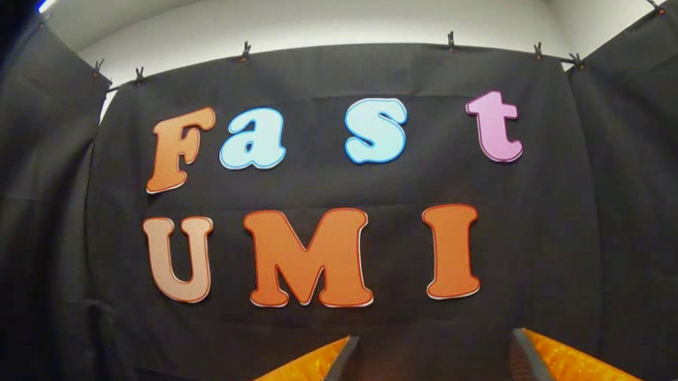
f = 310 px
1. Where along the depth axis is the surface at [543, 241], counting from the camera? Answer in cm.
Looks like 83.6cm.
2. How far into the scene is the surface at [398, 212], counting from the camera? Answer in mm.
Depth: 922mm.
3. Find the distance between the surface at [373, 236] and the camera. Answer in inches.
Roughly 36.1in from the viewpoint.
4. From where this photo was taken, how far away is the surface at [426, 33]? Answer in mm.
Maybe 1687mm.
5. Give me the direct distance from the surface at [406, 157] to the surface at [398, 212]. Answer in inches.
My estimate is 8.1in.
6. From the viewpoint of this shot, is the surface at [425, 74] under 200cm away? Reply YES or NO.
YES
